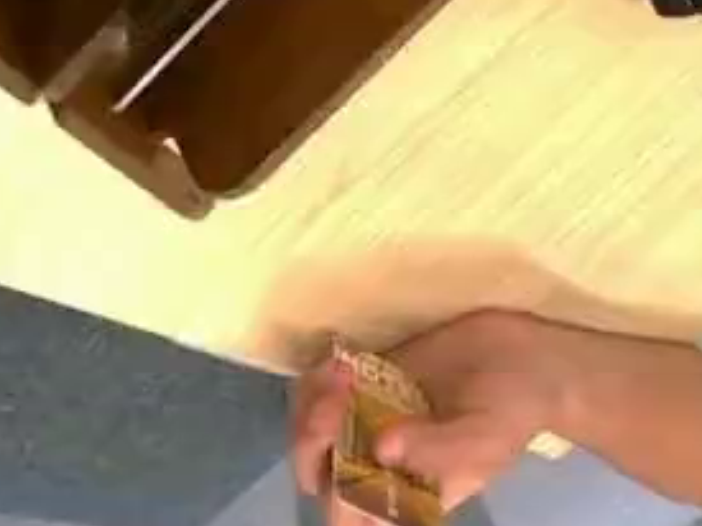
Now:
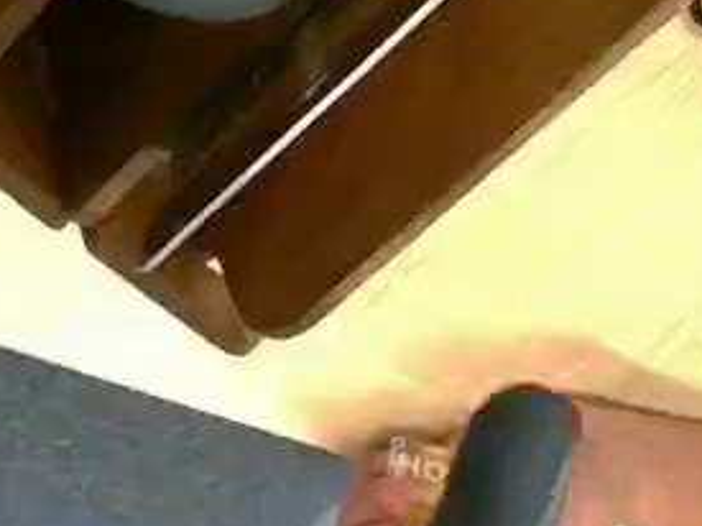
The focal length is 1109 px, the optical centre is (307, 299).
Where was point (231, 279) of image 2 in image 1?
[186, 152]
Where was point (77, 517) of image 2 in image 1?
[23, 482]
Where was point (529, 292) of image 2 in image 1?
[457, 209]
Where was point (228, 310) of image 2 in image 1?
[184, 178]
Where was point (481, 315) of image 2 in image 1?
[412, 233]
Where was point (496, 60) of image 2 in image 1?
out of view
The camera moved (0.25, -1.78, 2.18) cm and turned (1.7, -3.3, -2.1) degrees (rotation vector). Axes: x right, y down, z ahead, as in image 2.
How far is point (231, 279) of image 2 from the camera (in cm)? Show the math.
In image 1: (186, 152)
Lens distortion: small
With the camera's turn undone = (186, 152) rotated by (-1.7, 3.3, 2.1) degrees = (255, 183)
Shift in y = 183 - 279 = -96 px
Pixels from centre = 183 - 299 = -116 px
Depth = (focal length * move down - pixels from centre * move ahead) / shift = (1109 * (-1.78) - (-116) * 2.18) / (-96) = (-1974.02 - (-252.88)) / (-96) = -1721.14 / (-96) = 17.9 cm
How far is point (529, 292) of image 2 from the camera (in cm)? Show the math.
In image 1: (457, 209)
Lens distortion: small
With the camera's turn undone = (457, 209) rotated by (-1.7, 3.3, 2.1) degrees = (525, 248)
Shift in y = 248 - 292 = -44 px
Pixels from centre = 248 - 299 = -51 px
Depth = (focal length * move down - pixels from centre * move ahead) / shift = (1109 * (-1.78) - (-51) * 2.18) / (-44) = (-1974.02 - (-111.18)) / (-44) = -1862.84 / (-44) = 42.3 cm
